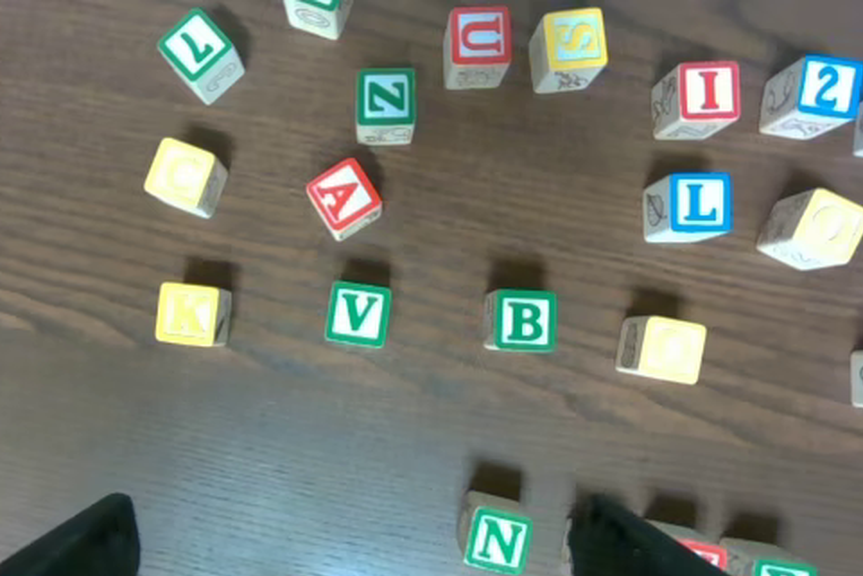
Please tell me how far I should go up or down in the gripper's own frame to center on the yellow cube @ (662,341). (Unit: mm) Down by 63 mm
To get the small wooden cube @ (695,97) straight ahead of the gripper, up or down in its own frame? Up
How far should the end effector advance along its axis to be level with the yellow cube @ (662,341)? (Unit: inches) Roughly 7.3 in
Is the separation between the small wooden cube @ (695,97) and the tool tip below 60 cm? Yes
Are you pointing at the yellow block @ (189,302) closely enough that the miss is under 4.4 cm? No
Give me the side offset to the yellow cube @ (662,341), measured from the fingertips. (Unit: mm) Right by 156 mm
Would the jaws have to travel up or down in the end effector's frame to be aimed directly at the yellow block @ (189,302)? Down
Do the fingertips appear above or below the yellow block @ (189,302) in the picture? Below
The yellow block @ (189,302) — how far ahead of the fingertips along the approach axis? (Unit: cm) Roughly 20.0 cm
